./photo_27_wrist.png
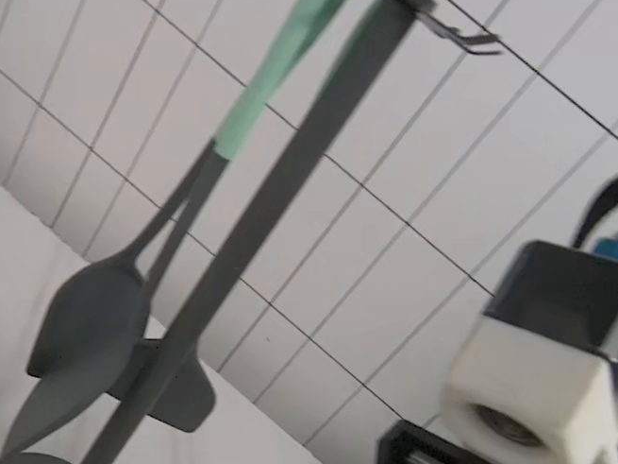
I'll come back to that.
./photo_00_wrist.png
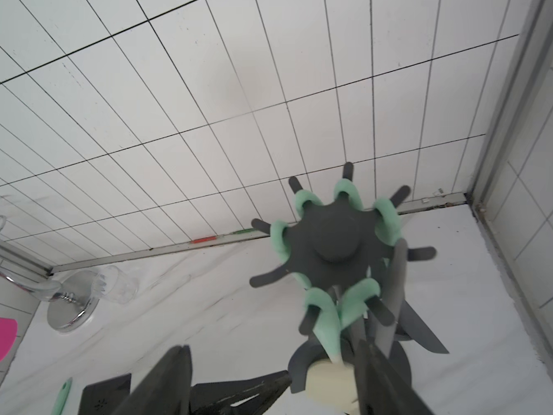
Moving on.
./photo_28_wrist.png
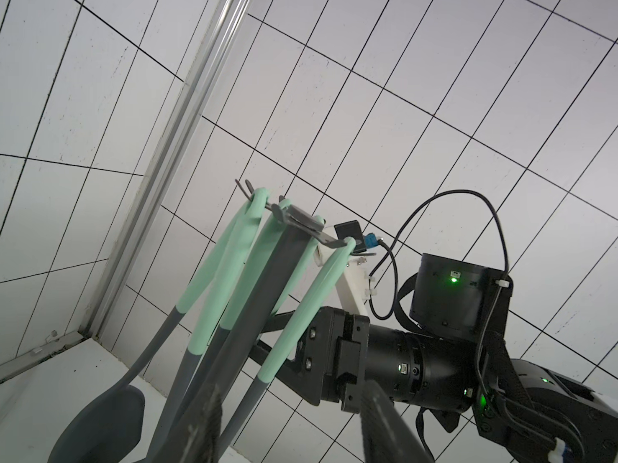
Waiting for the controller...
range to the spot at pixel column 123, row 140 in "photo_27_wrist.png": 0.751 meters
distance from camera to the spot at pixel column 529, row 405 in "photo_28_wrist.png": 0.203 meters
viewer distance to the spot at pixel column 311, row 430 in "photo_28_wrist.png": 0.496 meters
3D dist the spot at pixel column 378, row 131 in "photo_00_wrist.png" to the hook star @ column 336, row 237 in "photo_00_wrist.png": 0.372 meters
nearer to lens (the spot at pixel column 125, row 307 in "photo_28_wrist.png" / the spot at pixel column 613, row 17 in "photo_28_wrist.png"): the spot at pixel column 613, row 17 in "photo_28_wrist.png"
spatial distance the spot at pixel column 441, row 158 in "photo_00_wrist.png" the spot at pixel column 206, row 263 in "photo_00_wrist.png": 0.545 meters
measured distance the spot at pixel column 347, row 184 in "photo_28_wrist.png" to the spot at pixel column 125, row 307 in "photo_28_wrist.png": 0.464 meters
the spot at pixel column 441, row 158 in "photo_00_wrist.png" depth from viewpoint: 0.521 meters
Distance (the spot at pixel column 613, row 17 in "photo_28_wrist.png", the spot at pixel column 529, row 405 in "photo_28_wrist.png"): 0.479 meters
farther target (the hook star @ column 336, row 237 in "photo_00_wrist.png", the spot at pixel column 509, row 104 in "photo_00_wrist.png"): the spot at pixel column 509, row 104 in "photo_00_wrist.png"
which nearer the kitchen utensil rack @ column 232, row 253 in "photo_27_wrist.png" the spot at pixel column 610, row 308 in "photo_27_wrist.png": the spot at pixel column 610, row 308 in "photo_27_wrist.png"
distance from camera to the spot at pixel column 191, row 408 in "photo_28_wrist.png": 0.078 meters
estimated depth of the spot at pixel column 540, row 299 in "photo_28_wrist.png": 0.434 meters
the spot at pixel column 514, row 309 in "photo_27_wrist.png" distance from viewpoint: 0.176 meters
